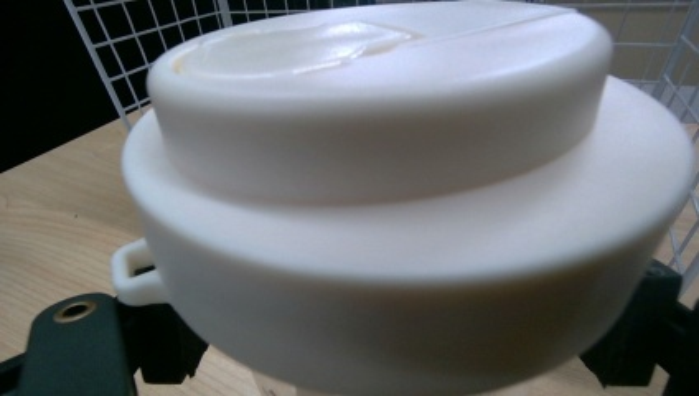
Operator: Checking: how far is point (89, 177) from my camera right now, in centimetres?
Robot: About 40.0 cm.
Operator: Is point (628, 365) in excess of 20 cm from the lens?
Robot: no
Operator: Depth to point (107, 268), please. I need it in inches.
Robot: Roughly 10.9 in from the viewpoint.
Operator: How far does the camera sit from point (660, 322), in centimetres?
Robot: I'd say 7.8 cm.
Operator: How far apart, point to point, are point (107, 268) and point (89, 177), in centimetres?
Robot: Just about 17.7 cm.
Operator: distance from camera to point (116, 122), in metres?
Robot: Roughly 0.522 m.
